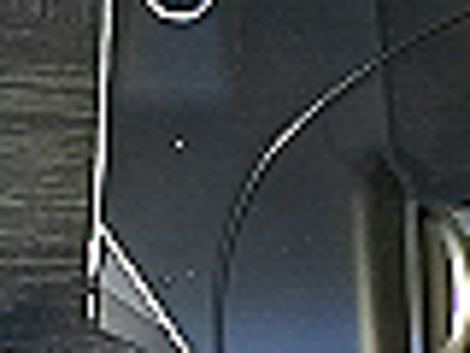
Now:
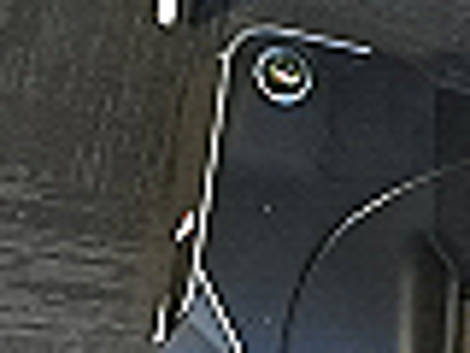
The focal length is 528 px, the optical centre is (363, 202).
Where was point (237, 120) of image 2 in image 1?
[128, 47]
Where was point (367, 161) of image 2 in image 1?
[296, 76]
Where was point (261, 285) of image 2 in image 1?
[179, 233]
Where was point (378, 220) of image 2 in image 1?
[315, 137]
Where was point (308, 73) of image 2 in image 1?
out of view
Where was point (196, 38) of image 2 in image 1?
out of view
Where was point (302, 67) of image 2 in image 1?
out of view
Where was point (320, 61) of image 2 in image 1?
out of view
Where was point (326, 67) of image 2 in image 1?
out of view
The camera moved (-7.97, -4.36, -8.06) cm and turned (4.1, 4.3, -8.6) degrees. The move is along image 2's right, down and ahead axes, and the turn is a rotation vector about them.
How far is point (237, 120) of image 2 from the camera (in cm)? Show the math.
Match in image 1: (128, 47)
Lens distortion: small
Without the rotation = (128, 47) rotated by (-4.1, -4.3, 8.6) degrees = (108, 46)
Parallax in x = 108 − 237 = -129 px
Pixels from centre = 108 − 363 = -255 px
Depth = (focal length × move right − pixels from centre × move ahead) ÷ parallax = (528 × (-7.97) − (-255) × (-8.06)) ÷ (-129) = (-4208.16 − 2055.3) ÷ (-129) = -6263.46 ÷ (-129) = 48.6 cm
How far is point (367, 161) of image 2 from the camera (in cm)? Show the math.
Match in image 1: (296, 76)
Lens distortion: small
Without the rotation = (296, 76) rotated by (-4.1, -4.3, 8.6) degrees = (274, 103)
Parallax in x = 274 − 367 = -93 px
Pixels from centre = 274 − 363 = -89 px
Depth = (focal length × move right − pixels from centre × move ahead) ÷ parallax = (528 × (-7.97) − (-89) × (-8.06)) ÷ (-93) = (-4208.16 − 717.34) ÷ (-93) = -4925.5 ÷ (-93) = 53.0 cm
